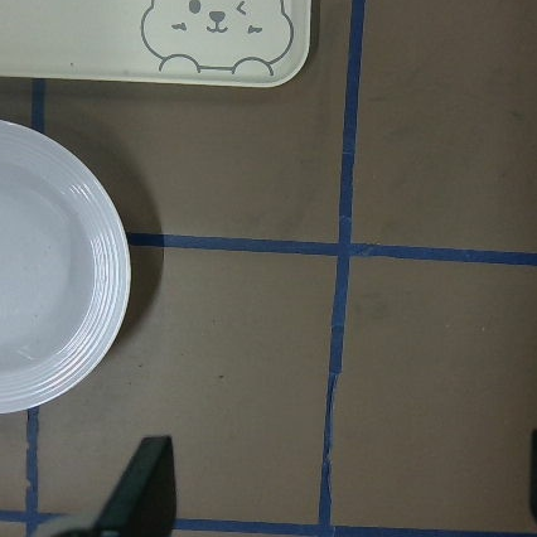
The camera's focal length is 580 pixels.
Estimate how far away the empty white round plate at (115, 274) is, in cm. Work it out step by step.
True size ≈ 22.1 cm
Edges: (15, 124), (15, 411)
Size in pixels = 411 − 124 = 287 px
Depth = focal length × true size ÷ size in pixels = 580 × 22.1 ÷ 287 = 44.7 cm
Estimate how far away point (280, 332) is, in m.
0.48
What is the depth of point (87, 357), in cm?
45.2
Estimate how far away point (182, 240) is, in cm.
46.7
